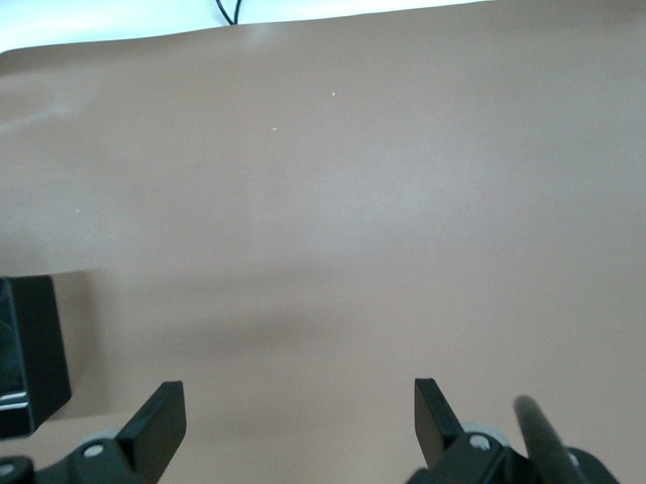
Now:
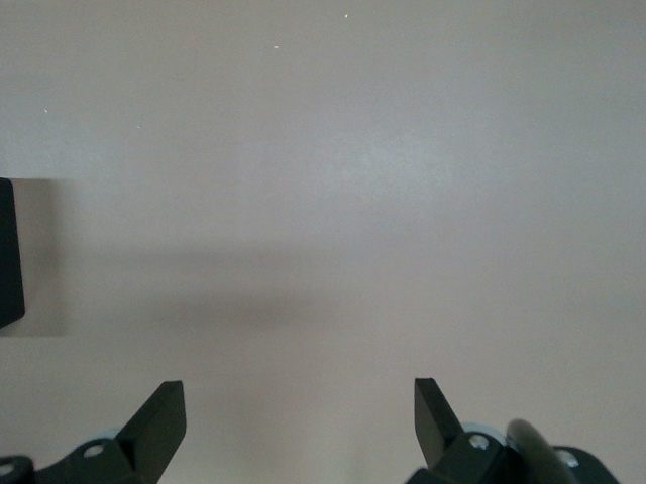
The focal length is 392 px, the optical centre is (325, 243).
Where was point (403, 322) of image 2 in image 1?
[421, 362]
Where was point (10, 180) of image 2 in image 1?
[50, 276]
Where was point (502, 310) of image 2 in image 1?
[513, 339]
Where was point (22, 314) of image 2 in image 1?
[70, 396]
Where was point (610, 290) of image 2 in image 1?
[612, 308]
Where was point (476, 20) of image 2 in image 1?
[449, 83]
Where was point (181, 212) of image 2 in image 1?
[205, 285]
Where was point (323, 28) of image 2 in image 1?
[314, 107]
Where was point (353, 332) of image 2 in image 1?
[376, 377]
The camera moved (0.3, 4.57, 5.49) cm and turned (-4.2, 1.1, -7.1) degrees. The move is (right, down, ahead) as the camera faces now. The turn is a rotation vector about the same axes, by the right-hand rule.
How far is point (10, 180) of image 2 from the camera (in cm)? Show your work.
In image 1: (50, 276)
Lens distortion: small
Without the rotation = (50, 276) rotated by (4.2, -1.1, 7.1) degrees = (38, 212)
Disparity in y = 212 - 180 = 32 px
Pixels from centre = 212 - 243 = -31 px
Depth = (focal length × move down - pixels from centre × move ahead) / disparity = (392 × 4.57 - (-31) × 5.49) / 32 = (1791.44 - (-170.19)) / 32 = 1961.63 / 32 = 61.3 cm
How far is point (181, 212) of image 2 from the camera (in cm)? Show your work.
In image 1: (205, 285)
Lens distortion: small
Without the rotation = (205, 285) rotated by (4.2, -1.1, 7.1) degrees = (195, 241)
Disparity in y = 241 - 212 = 29 px
Pixels from centre = 241 - 243 = -2 px
Depth = (focal length × move down - pixels from centre × move ahead) / disparity = (392 × 4.57 - (-2) × 5.49) / 29 = (1791.44 - (-10.98)) / 29 = 1802.42 / 29 = 62.2 cm
